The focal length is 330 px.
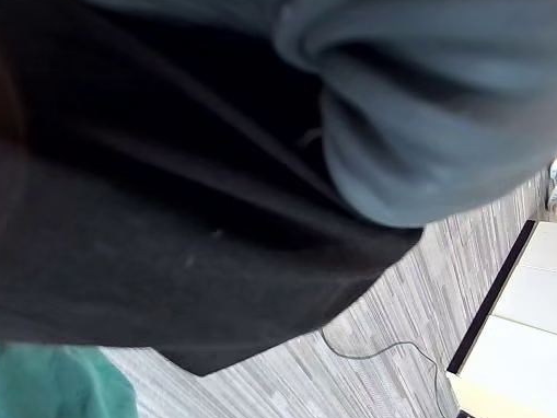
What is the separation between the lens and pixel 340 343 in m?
1.128

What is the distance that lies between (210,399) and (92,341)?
0.903m

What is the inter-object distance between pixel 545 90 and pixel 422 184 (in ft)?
0.070

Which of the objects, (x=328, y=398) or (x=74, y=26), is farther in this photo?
(x=328, y=398)

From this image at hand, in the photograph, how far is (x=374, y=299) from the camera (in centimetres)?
123.4

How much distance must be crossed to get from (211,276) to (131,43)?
0.139 ft

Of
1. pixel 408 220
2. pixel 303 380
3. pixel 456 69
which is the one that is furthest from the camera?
pixel 303 380

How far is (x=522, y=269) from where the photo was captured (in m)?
1.725

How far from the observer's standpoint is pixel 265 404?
954 mm

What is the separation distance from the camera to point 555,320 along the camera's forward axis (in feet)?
4.781

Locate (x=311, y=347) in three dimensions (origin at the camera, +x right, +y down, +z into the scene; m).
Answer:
(0.109, 0.454, 1.051)

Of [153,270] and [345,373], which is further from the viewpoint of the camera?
[345,373]

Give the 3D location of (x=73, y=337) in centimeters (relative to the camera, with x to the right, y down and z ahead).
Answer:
(-4.1, 2.6, 6.8)

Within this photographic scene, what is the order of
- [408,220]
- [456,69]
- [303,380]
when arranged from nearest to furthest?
[456,69] → [408,220] → [303,380]

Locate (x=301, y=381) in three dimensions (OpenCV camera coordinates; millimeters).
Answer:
(76, 561, 1040)

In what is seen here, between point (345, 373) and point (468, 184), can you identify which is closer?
point (468, 184)

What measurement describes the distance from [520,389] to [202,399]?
1.359 m

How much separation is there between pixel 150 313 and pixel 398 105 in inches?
2.37

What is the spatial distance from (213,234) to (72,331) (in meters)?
0.035

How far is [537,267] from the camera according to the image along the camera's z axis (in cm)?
169.0

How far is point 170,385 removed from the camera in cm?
76.1

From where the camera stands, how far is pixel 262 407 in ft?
3.103

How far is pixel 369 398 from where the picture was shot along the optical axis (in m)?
1.281
